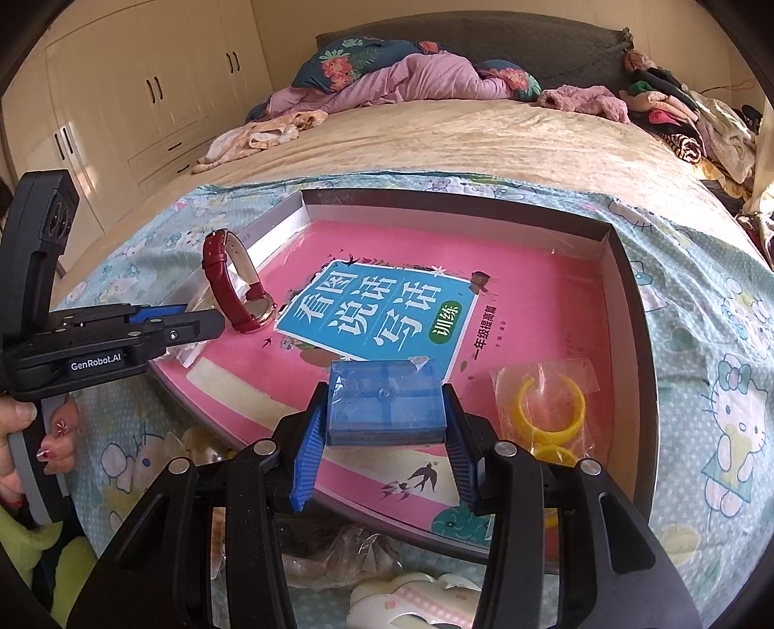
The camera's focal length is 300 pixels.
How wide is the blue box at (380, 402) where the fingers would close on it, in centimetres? 4.1 cm
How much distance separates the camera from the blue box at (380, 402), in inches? 4.0 in
